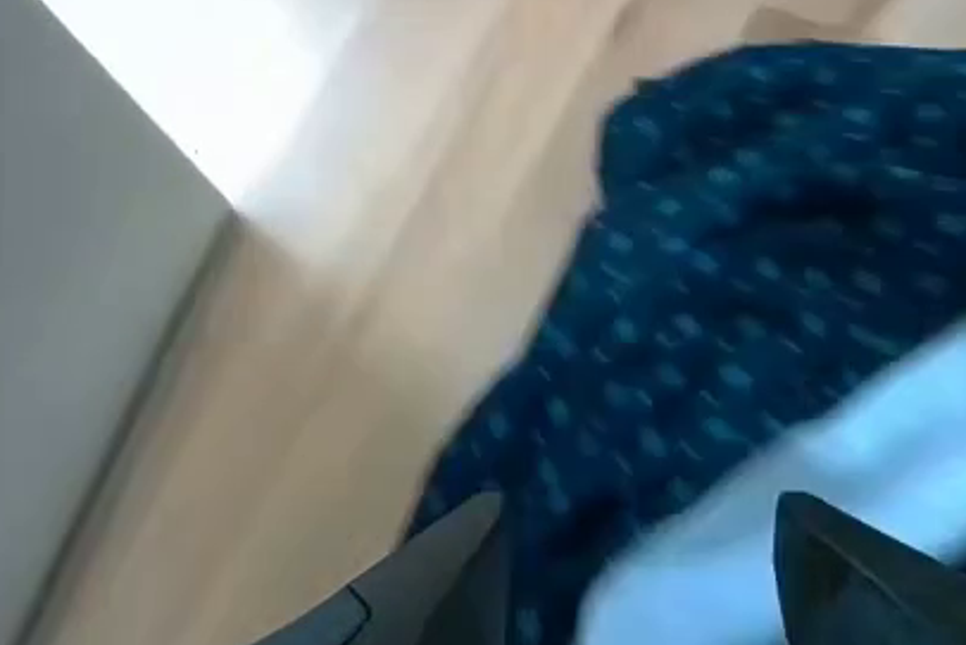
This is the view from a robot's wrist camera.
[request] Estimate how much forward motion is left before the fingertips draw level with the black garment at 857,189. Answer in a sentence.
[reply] Along the gripper's pointing direction, the black garment at 857,189 lies ahead of the fingertips by 12.3 centimeters.
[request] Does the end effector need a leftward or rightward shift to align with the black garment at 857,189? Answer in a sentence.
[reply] Measured against the claw, the black garment at 857,189 lies right.
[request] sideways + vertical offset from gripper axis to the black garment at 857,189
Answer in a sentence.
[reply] The alignment correction needed for the black garment at 857,189 in gripper coordinates is 6.6 centimeters to the right and 3.7 centimeters up.
